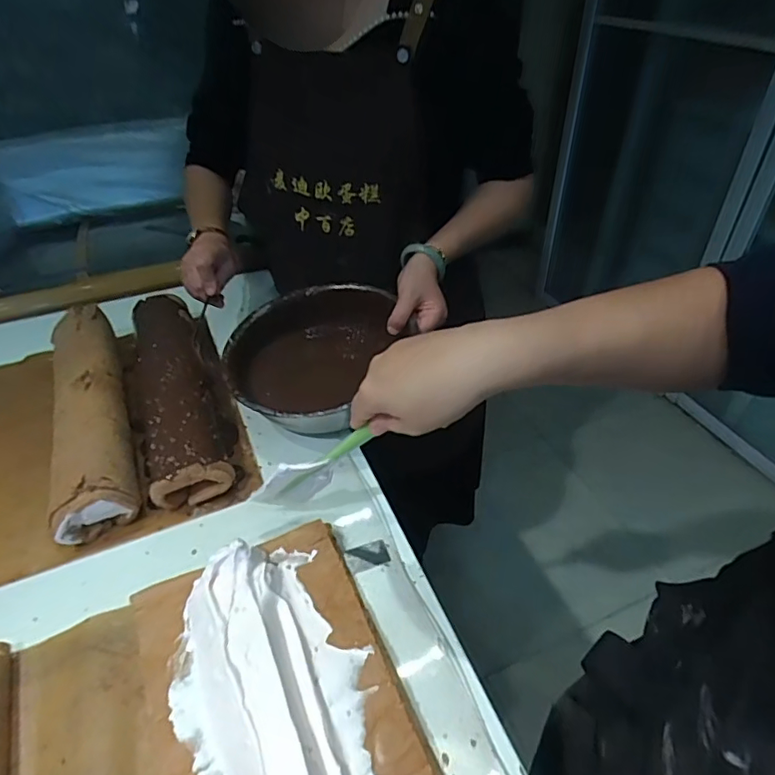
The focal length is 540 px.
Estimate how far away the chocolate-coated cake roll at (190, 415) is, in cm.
69.2
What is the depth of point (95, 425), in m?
0.63
